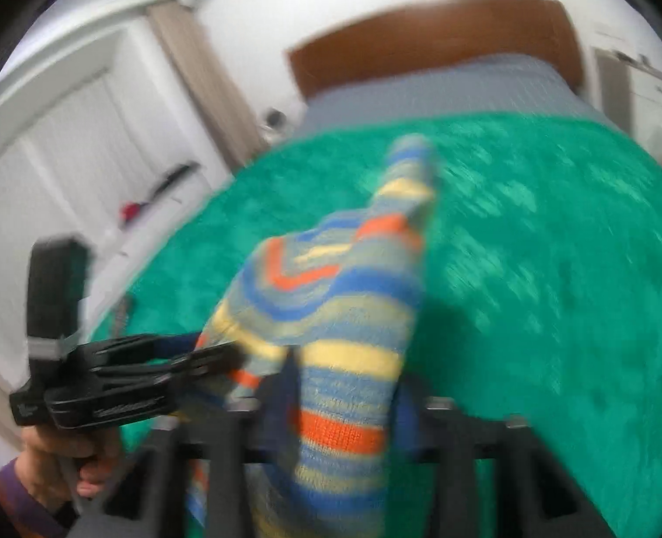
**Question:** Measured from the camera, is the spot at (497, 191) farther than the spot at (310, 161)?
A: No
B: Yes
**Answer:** A: No

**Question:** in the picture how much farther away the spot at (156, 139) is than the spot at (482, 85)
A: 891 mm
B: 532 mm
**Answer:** A: 891 mm

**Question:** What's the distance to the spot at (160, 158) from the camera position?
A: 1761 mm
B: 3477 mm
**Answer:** A: 1761 mm

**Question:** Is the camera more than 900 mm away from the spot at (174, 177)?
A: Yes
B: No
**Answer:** A: Yes

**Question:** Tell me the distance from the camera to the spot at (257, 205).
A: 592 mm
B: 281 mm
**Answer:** A: 592 mm

